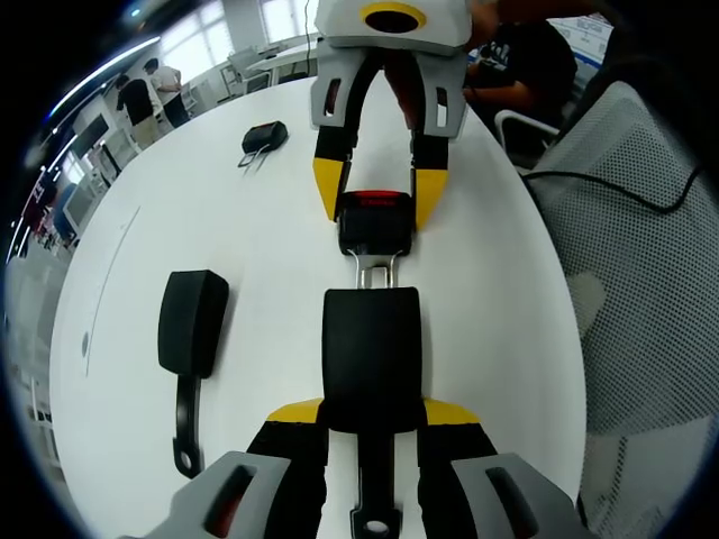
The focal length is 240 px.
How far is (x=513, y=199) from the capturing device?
0.584 ft

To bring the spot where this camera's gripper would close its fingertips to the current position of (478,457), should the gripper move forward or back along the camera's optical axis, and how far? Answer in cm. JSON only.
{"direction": "back", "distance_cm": 6.0}

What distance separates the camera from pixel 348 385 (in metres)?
0.10

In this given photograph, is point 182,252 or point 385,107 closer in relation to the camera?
point 182,252

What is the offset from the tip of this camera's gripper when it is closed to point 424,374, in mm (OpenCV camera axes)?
(26, -10, 9)

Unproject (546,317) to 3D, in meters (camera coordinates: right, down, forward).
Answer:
(0.122, 0.021, 0.133)

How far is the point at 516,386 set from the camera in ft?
0.38

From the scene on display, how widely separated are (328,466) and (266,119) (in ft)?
1.38

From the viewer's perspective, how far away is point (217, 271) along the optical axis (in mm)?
159

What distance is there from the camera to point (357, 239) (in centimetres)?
14.5

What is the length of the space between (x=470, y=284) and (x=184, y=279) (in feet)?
0.62

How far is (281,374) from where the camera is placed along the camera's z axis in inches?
5.01

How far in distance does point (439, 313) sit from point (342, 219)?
8.5 centimetres

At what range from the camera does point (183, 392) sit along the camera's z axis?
11.5 cm

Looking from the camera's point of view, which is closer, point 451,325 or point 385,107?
point 451,325

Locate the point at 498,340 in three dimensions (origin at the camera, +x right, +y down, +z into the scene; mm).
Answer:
(78, 33, 130)

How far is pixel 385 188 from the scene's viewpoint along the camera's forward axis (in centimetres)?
18.5

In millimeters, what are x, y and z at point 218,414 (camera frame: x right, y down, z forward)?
(-99, 83, 115)

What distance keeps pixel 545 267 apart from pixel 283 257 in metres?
0.20

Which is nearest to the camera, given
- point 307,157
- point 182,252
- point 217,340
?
point 217,340

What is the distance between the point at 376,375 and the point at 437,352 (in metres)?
0.05

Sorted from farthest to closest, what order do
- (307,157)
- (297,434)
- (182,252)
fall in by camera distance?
1. (307,157)
2. (182,252)
3. (297,434)

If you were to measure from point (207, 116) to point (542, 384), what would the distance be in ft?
2.45

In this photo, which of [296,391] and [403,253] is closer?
[296,391]

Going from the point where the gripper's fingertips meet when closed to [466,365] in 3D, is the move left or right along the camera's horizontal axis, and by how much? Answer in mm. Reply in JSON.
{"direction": "right", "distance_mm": 52}

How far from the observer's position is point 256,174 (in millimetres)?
207

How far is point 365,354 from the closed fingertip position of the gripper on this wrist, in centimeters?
3.4
